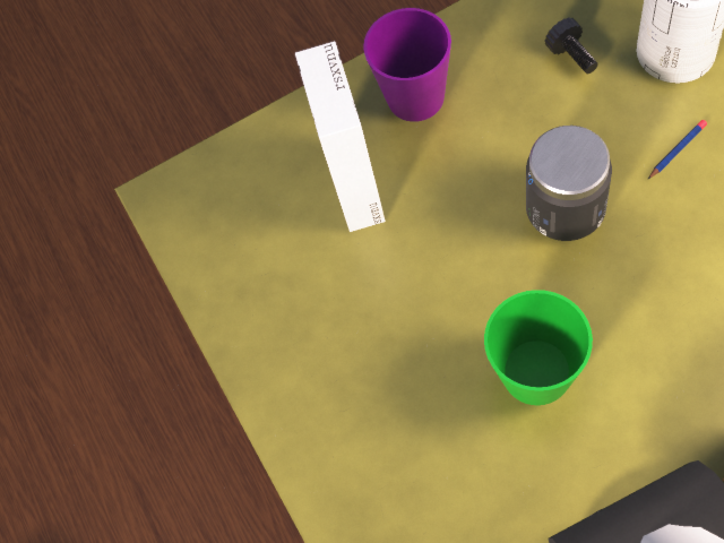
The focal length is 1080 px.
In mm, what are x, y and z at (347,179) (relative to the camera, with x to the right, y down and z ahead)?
(-13, -83, 972)

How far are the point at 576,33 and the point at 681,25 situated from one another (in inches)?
5.10

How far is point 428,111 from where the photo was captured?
108.7 centimetres

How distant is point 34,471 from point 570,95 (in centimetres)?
132.6

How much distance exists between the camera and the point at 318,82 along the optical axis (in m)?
0.92

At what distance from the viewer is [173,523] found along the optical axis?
191.8cm

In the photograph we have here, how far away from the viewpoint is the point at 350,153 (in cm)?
93.4

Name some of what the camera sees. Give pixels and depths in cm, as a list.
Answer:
- cup (537, 345): 98.3 cm
- jar (568, 182): 94.5 cm
- box (341, 135): 90.6 cm

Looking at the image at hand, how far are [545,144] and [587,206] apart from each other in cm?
6.7

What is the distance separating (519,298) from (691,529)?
272 mm

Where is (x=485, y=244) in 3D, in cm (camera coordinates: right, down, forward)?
(11.9, -2.5, 103.6)

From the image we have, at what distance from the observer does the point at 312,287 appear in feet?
3.42

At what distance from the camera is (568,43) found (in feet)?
3.57

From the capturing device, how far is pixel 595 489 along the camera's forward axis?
0.93 m

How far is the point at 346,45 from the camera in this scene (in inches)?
90.24
